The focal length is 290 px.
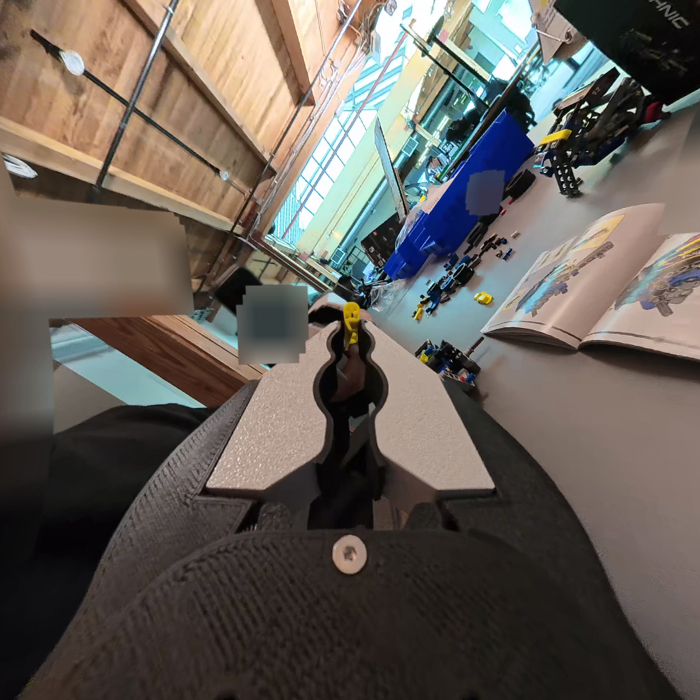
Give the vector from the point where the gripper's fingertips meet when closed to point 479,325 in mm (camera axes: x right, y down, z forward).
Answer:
(148, -14, 185)

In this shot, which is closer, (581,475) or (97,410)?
(581,475)

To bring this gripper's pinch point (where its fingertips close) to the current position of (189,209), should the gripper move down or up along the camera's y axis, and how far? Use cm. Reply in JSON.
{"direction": "up", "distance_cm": 174.3}

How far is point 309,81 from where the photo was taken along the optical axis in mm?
4292

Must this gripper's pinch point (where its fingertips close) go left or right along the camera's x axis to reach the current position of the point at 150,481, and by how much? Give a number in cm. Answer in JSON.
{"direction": "left", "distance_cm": 4.4}

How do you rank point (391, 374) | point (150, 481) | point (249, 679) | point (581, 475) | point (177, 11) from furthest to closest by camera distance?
point (177, 11), point (581, 475), point (391, 374), point (150, 481), point (249, 679)

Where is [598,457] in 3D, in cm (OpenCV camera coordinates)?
(11.6, 5.1, 13.8)

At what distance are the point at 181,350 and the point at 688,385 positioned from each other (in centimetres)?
111.0

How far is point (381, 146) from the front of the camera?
4.758ft

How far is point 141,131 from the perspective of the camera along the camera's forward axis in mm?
2860

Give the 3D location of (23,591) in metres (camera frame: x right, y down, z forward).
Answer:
(-0.223, 0.165, 0.200)

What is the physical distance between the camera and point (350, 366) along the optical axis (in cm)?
30.5

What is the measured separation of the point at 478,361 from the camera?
29.0 centimetres

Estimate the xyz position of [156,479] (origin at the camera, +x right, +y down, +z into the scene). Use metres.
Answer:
(-0.043, 0.029, 0.065)

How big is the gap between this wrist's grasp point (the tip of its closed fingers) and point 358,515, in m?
0.24

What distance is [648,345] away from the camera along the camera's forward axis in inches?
5.23

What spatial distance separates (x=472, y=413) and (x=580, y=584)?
0.04 meters

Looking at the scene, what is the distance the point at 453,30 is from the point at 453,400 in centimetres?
669.6

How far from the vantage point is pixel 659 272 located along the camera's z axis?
0.15 metres

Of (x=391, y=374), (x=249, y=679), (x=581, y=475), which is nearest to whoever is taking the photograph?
(x=249, y=679)

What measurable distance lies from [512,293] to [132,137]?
392.2 cm

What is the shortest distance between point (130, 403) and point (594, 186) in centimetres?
390.4

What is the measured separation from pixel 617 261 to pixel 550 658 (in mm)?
228

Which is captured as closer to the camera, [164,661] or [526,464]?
[164,661]

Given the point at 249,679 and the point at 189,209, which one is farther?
the point at 189,209

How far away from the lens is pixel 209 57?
302.5 cm

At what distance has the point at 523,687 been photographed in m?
0.04
